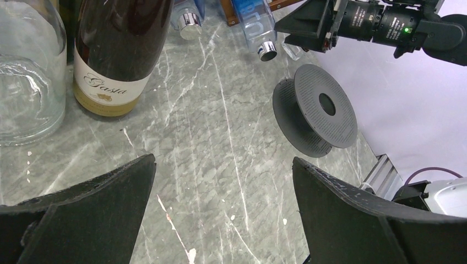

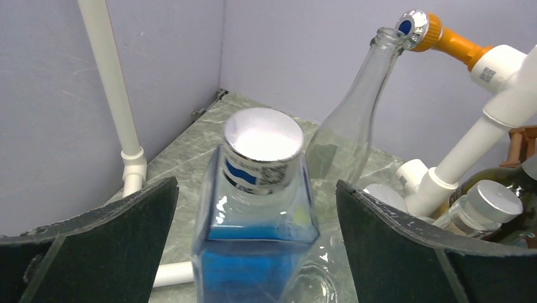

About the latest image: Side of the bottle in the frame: right.
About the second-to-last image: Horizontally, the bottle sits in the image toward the left.
